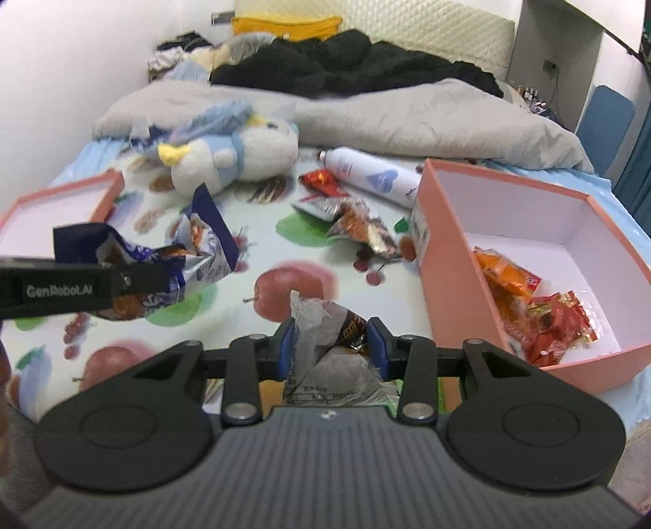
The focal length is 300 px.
What's the distance between the red wrapper at pixel [320, 179] and the white spray bottle at pixel [370, 174]?
Answer: 3.4 inches
Distance of the pink open box at pixel [455, 261] from camera < 6 inches?
Answer: no
Would you say the red wrapper at pixel [320, 179] lies more than 10 inches from where the camera is?
Answer: yes
Need to know how much deeper pixel [282, 125] is than pixel [456, 261].
Answer: 8.9 inches
Please tell me the depth of pixel [370, 247] as seen from the camera.
Answer: 15.2 inches
Which is at a greater distance from the camera, the plush toy at pixel [232, 159] or pixel [439, 127]?
Answer: pixel [439, 127]
For my depth test, please say which of pixel [162, 34] and the white spray bottle at pixel [370, 174] is the farther object.
Answer: pixel [162, 34]
Distance of the plush toy at pixel [232, 159] relative to the pink open box at pixel [455, 261]?
Answer: 13.6 inches
